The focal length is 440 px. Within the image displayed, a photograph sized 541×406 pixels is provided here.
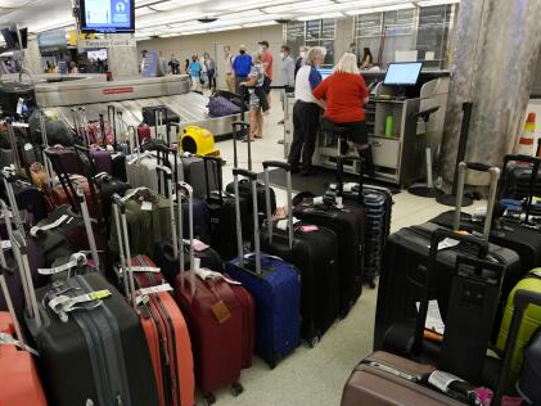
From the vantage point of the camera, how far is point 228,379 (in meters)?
2.10

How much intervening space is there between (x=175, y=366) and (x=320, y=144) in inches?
193

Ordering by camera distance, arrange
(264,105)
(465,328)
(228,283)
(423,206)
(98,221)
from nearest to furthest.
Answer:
1. (465,328)
2. (228,283)
3. (98,221)
4. (423,206)
5. (264,105)

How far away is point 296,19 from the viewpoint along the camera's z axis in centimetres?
1939

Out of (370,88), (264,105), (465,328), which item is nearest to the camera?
(465,328)

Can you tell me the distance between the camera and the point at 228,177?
18.6 feet

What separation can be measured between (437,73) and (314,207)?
369 centimetres

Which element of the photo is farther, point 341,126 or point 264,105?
point 264,105

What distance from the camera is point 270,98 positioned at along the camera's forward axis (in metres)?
15.0

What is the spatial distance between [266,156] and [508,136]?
136 inches

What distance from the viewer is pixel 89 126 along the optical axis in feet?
18.8

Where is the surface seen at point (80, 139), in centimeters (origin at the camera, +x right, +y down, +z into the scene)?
(-224, -73, 496)

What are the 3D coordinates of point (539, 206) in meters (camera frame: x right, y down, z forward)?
(1.61, 0.03, 2.88)

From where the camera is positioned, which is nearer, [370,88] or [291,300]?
[291,300]

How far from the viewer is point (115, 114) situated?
17.8 ft

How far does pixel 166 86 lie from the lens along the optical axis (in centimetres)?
821

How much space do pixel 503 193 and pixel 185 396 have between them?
231 cm

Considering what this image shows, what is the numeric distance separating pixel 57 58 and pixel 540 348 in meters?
22.5

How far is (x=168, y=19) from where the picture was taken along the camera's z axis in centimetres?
1683

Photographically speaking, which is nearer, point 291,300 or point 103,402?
point 103,402

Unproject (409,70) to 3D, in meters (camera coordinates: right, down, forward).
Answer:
(1.57, -1.53, 5.43)

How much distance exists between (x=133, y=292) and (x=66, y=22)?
56.0 feet

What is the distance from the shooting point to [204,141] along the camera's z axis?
226 inches
